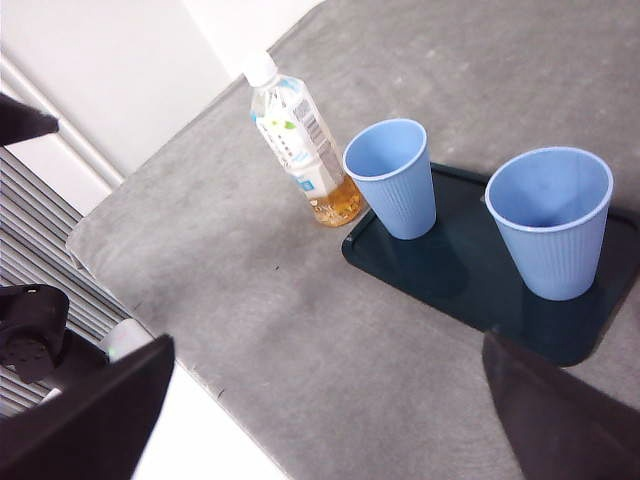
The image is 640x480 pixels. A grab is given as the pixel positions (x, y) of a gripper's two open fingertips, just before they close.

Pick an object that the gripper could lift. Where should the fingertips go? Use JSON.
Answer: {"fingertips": [[485, 217], [617, 204]]}

